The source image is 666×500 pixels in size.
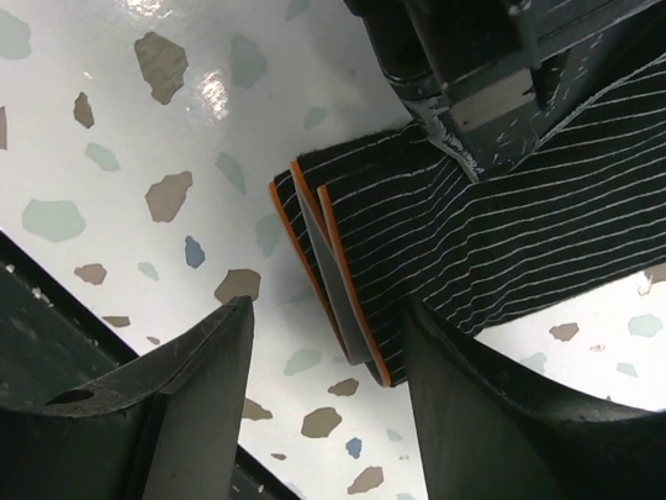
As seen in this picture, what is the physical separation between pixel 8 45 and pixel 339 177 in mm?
105

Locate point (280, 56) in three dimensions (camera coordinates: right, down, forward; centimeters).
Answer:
(-1.6, -5.7, 14.3)

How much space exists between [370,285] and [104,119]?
9.6cm

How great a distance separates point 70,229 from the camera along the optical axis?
0.535 ft

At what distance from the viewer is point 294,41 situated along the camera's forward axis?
141 mm

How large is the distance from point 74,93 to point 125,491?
0.12 metres

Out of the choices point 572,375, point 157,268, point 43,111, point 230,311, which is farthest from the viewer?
point 572,375

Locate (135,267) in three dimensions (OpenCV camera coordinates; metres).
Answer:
(-0.070, 0.006, 0.170)

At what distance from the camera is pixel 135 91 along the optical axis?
0.14 metres

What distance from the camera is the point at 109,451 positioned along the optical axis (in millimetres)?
54

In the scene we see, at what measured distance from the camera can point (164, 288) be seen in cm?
17.4

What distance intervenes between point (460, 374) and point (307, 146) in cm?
9.3

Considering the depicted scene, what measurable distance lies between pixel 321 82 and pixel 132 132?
61 mm

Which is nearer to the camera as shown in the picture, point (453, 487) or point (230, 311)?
point (453, 487)

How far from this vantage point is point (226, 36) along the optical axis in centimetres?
14.0

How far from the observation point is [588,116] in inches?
5.61

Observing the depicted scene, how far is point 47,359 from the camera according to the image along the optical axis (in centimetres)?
18.2

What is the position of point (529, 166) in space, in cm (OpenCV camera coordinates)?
(6.0, -2.6, 14.8)

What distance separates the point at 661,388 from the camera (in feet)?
0.66

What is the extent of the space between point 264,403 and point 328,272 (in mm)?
82

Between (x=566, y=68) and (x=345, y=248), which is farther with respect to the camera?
(x=345, y=248)

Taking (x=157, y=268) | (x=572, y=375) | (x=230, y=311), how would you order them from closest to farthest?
1. (x=230, y=311)
2. (x=157, y=268)
3. (x=572, y=375)

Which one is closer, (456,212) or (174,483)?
(174,483)
